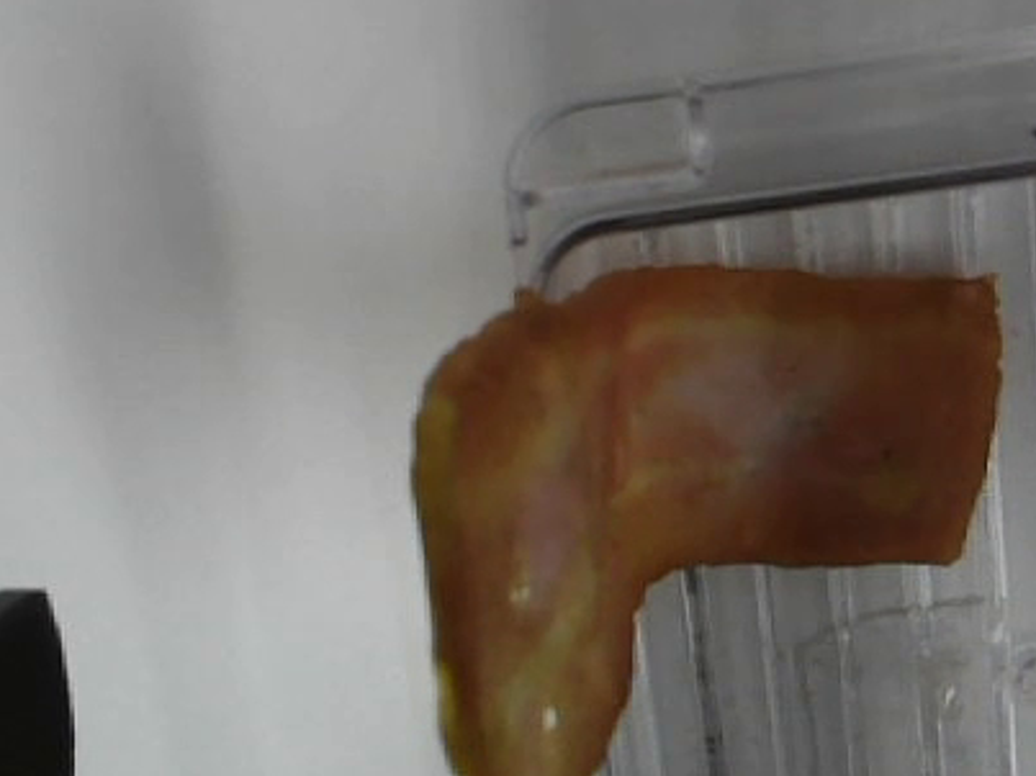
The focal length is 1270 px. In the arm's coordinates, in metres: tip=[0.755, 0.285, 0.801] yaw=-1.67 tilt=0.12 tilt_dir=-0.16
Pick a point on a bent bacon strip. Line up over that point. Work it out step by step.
Bent bacon strip: pixel (703, 448)
Where the gripper would land: (565, 672)
Gap right in the picture ≈ 0.021 m
Gap up in the picture ≈ 0.003 m
Picture right, in the arm's axes = (cos(yaw), sin(yaw)) = (cos(-1.67), sin(-1.67)) = (-0.099, -0.995)
Picture up, in the arm's axes = (-sin(yaw), cos(yaw)) = (0.995, -0.099)
Move = gap right × picture right + gap up × picture up = 0.021 × (-0.099, -0.995) + 0.003 × (0.995, -0.099) = (0.001, -0.021) m
New position = tip + move = (0.755, 0.285) + (0.001, -0.021) = (0.756, 0.264) m
Length of the move = √(0.001² + (-0.021)²) = 0.021 m
Lined up to begin with (within 0.02 m)? 0.021 ≥ 0.02, so no
